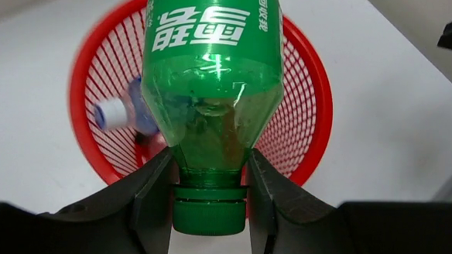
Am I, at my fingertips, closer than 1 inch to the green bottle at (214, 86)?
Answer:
No.
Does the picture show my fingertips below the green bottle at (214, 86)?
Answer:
Yes.
